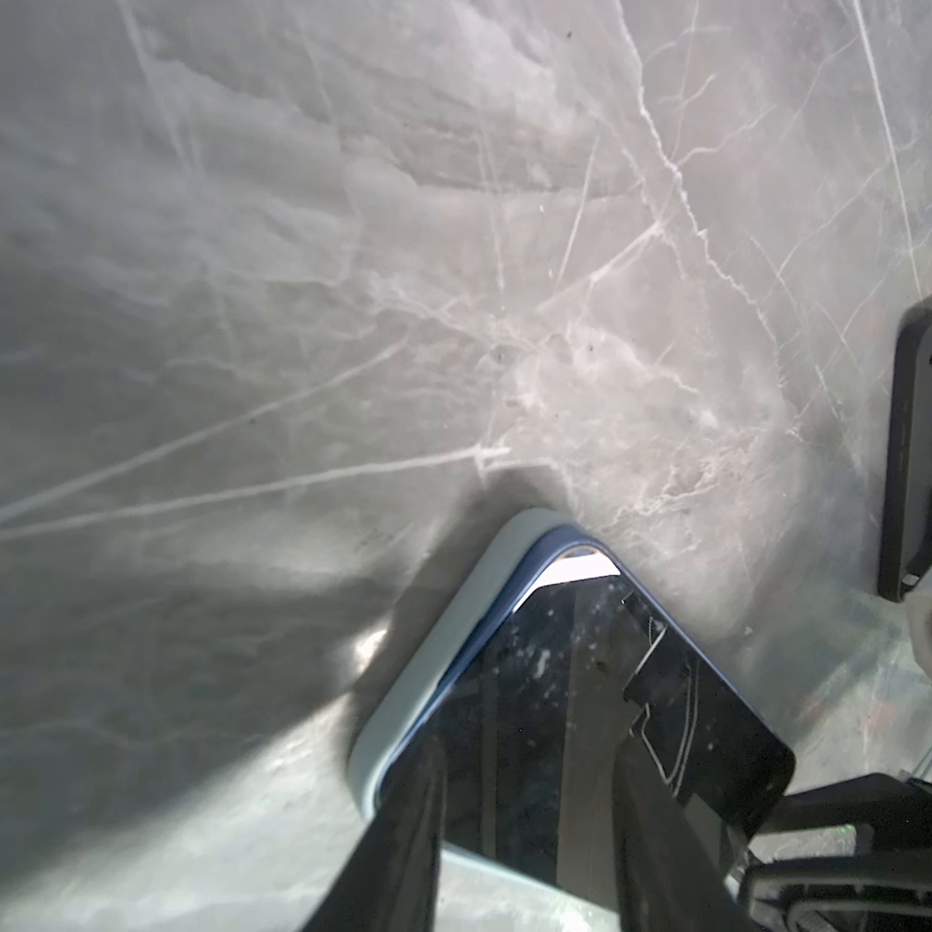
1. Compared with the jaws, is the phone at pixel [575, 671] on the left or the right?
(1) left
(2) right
(2)
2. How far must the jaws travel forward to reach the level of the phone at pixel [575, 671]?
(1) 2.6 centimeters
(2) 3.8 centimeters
(1)
